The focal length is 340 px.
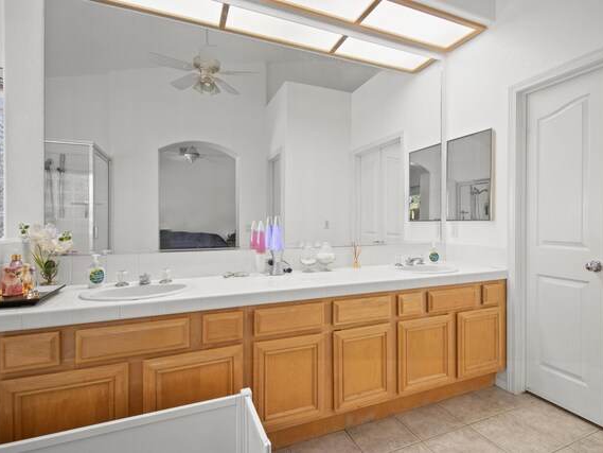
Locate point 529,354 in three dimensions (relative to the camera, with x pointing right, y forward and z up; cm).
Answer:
(155, 227, -87)

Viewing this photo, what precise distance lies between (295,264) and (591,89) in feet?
6.72

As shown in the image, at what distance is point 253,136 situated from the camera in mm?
2214

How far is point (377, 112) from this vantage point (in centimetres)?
263

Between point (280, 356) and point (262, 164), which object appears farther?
point (262, 164)

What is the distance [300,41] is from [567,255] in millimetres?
2225

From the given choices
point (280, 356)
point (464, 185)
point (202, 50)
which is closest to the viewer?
point (280, 356)

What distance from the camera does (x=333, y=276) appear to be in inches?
81.6

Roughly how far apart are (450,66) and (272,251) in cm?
213

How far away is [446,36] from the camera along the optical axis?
258 centimetres

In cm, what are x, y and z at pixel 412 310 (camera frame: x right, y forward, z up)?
(67, 201, -50)

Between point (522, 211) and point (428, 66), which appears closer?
point (522, 211)

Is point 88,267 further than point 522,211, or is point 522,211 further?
point 522,211

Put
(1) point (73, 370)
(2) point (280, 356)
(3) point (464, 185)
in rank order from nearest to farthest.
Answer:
1. (1) point (73, 370)
2. (2) point (280, 356)
3. (3) point (464, 185)

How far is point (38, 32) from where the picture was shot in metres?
1.79

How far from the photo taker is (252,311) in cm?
165

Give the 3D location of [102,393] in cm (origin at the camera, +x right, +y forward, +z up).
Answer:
(-81, 141, -68)

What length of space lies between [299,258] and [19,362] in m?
1.49

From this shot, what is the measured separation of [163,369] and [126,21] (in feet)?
6.23

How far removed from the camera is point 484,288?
7.40 ft

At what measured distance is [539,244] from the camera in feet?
7.19

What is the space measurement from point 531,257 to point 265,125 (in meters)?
1.99

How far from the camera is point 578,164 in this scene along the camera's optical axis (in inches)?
77.4
